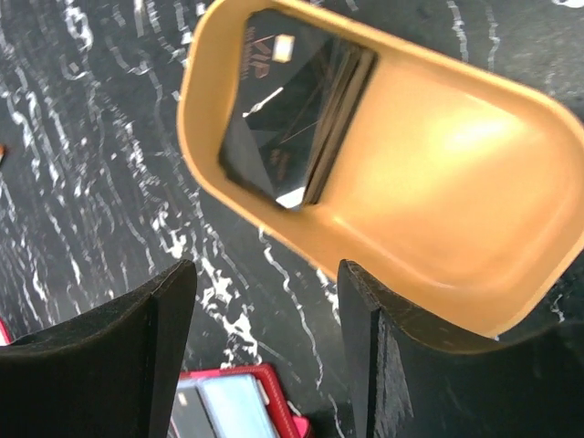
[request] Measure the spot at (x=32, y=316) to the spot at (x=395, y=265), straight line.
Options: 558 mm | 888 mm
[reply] 558 mm
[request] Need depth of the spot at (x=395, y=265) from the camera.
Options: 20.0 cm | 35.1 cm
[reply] 20.0 cm
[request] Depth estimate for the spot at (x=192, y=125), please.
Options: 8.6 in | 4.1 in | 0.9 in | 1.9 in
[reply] 8.6 in
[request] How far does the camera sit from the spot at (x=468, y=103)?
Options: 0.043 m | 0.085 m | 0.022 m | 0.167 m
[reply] 0.167 m
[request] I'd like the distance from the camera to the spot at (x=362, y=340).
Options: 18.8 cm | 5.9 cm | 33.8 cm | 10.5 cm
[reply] 10.5 cm
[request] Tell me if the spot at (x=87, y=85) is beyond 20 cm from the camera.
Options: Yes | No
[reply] Yes
